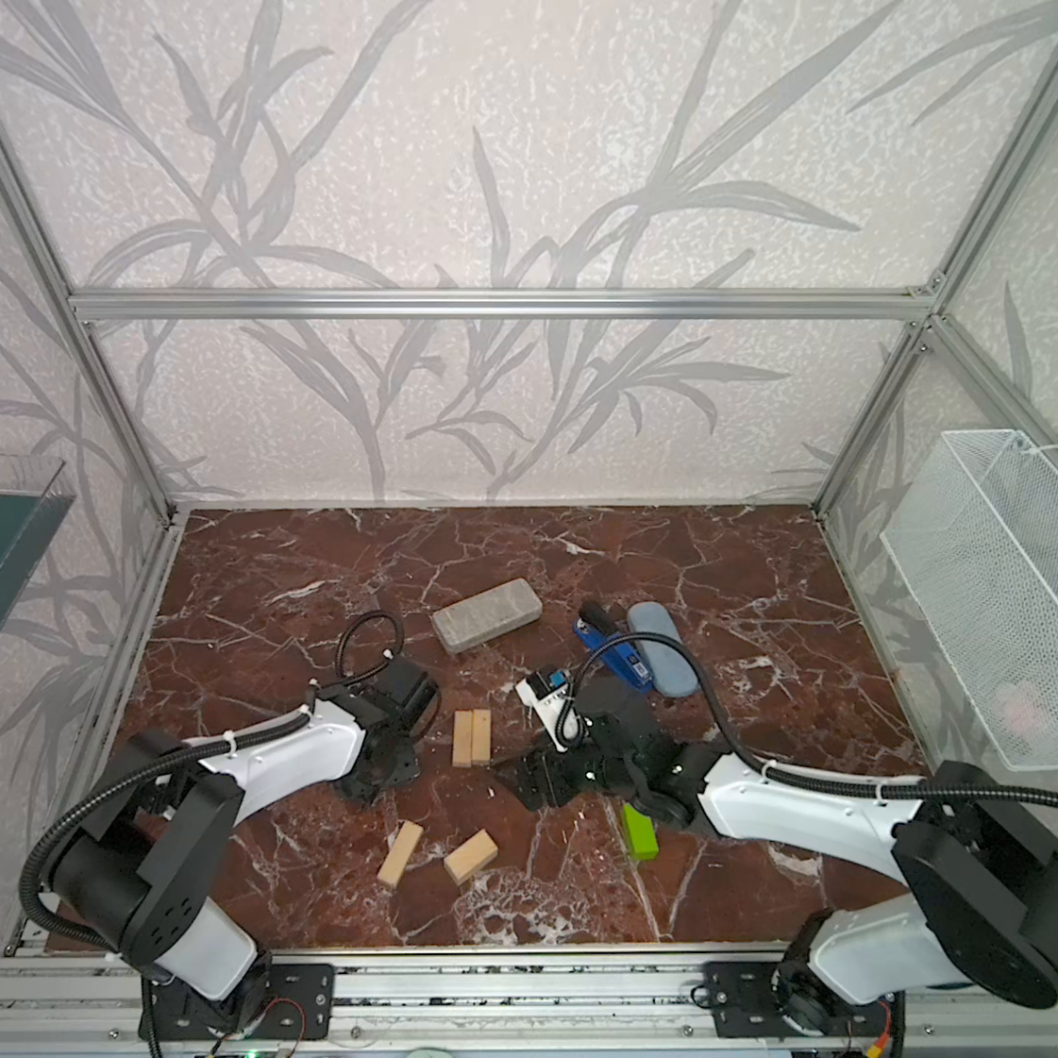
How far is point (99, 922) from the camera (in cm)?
44.8
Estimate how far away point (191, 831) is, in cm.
45.5
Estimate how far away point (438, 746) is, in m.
0.950
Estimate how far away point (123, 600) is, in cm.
116.4
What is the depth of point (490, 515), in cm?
123.1
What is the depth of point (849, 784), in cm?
52.6
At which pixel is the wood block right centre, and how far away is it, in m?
(480, 729), 0.956 m
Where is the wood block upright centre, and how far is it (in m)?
(461, 729), 0.953 m
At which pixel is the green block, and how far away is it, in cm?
(643, 844), 83.7 cm
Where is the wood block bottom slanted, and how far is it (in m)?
(409, 834), 0.864 m
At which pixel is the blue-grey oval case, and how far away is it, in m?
(676, 673), 0.997 m
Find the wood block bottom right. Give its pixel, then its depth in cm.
(480, 848), 83.8 cm
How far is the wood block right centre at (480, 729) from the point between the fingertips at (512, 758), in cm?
10.5
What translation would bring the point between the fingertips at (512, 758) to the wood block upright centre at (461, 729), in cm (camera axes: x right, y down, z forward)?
-6.4, -1.4, 9.4
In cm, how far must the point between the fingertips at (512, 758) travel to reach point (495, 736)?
10.0
